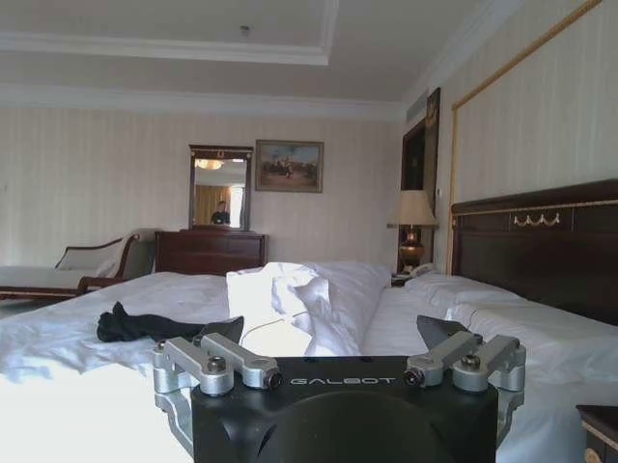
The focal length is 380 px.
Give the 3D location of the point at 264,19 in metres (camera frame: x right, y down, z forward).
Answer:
(-0.369, -1.716, 2.995)

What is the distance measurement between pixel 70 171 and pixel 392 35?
150.47 inches

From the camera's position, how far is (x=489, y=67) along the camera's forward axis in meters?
2.47

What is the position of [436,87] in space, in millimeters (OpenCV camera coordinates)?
(1134, -1342, 3409)

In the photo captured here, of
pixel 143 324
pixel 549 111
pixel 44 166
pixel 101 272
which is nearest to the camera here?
pixel 143 324

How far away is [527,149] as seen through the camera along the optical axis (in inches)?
78.86

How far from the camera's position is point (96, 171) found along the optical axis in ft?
14.50

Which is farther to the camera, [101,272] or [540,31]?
[101,272]

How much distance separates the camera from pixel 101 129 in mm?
4410

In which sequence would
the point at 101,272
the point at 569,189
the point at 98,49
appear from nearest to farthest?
1. the point at 569,189
2. the point at 98,49
3. the point at 101,272

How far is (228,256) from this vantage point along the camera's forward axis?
13.219ft

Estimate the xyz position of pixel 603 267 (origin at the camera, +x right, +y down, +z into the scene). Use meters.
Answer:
(1.106, 0.118, 1.426)

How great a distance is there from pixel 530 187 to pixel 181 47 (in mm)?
3105

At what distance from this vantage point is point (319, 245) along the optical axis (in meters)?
4.53

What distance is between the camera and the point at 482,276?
93.66 inches

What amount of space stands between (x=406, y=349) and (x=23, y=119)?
200.05 inches

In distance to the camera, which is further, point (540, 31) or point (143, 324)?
point (540, 31)

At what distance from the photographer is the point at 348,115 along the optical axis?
4513 mm

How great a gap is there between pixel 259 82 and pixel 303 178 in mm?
1164

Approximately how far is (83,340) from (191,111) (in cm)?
385.4

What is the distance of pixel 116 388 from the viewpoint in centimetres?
85.9

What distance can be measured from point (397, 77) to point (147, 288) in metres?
3.12

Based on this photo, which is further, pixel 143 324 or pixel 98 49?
pixel 98 49
